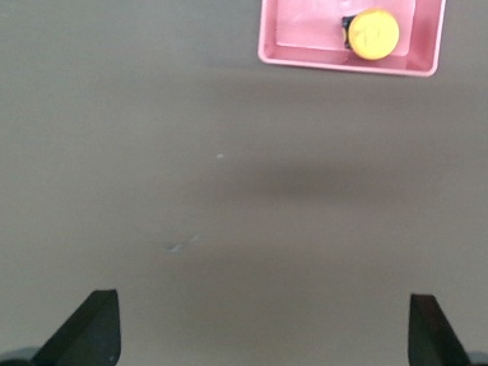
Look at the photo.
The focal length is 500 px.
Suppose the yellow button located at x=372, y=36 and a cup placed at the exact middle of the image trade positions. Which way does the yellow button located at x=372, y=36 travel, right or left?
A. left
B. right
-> A
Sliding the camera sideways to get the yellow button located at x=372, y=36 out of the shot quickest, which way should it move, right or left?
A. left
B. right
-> A
